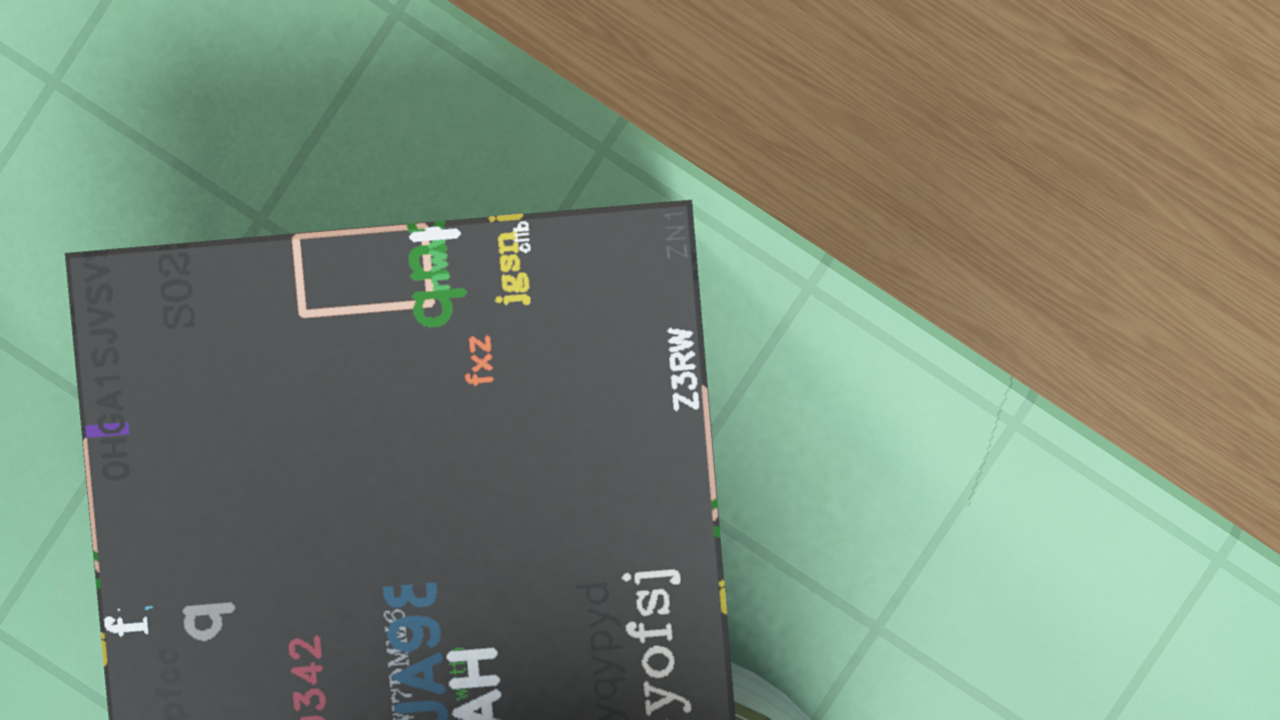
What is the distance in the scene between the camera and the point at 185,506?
0.29 metres

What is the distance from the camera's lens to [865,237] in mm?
1335

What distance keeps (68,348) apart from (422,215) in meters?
0.07

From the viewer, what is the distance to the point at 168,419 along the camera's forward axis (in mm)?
294

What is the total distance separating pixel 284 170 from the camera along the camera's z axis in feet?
1.35

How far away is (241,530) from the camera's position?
29.5cm

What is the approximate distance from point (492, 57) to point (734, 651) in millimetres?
114

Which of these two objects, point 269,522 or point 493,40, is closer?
point 269,522

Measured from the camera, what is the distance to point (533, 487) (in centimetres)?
29.5

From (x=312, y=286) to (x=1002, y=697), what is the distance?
0.574 feet

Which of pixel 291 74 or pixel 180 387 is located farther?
pixel 291 74

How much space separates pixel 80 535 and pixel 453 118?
0.327 ft

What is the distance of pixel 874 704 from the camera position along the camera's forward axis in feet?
1.36

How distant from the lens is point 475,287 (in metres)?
0.29

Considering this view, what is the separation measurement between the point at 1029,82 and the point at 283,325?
1.08 m

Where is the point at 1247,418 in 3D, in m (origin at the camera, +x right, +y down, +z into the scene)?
(0.350, 0.034, 1.338)

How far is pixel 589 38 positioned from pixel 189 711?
1.06 meters

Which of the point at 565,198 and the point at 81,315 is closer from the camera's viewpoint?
the point at 81,315

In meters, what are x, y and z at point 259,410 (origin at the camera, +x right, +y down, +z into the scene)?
(-0.048, 0.006, 0.294)

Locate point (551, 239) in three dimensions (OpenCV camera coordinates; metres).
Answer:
(-0.011, -0.015, 0.293)

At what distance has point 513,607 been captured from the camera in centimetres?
29.5
